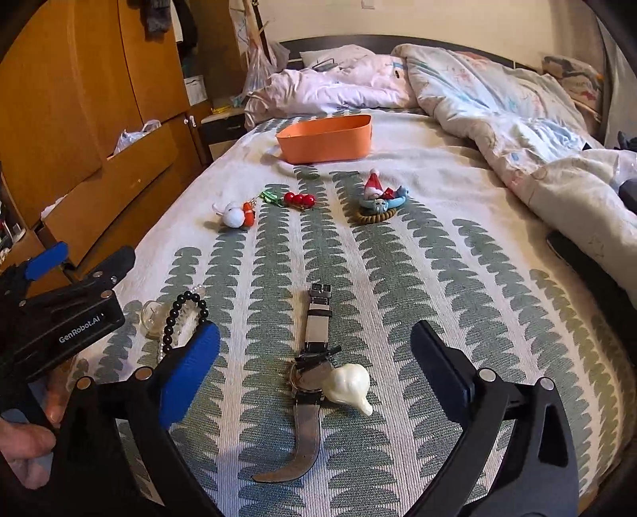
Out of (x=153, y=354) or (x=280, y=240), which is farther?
(x=280, y=240)

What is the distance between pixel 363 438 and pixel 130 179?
3.654 ft

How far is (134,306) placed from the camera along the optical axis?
0.245 m

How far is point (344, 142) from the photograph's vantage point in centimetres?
43.2

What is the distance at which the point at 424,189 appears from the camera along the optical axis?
1.157ft

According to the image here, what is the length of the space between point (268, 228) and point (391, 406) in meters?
0.264

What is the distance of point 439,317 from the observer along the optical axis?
0.184 m

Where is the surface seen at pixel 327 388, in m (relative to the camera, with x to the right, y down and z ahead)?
(0.009, 0.091, 0.150)

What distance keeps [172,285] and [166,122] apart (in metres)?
1.380

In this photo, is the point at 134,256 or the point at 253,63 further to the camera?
the point at 253,63

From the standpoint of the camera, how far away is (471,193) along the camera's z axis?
332 mm

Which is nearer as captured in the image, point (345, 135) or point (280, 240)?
point (280, 240)

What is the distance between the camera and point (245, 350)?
0.206 meters

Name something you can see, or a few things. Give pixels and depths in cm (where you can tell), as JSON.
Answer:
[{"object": "red cherry clip", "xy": [299, 198], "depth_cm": 36.7}, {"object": "white bunny charm", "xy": [235, 214], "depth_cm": 32.1}, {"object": "wristwatch", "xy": [314, 358], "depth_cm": 18.7}, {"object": "beaded ring", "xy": [376, 218]}]

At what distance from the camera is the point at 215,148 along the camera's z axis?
1.510 meters

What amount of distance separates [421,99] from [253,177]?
721mm

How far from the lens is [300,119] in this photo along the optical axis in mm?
811

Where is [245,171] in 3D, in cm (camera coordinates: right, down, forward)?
(-14.7, -17.7, 48.8)
